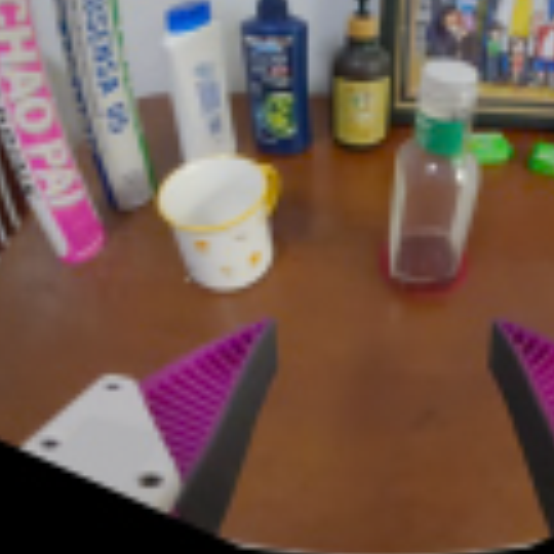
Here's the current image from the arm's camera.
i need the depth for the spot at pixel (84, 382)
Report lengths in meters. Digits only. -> 0.367
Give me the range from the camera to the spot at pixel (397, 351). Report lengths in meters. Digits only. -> 0.360
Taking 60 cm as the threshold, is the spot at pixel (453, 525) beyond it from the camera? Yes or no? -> No
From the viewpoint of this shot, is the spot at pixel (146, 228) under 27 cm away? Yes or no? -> No
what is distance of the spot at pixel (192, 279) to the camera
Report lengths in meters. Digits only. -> 0.434
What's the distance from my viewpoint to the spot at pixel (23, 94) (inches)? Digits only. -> 12.4
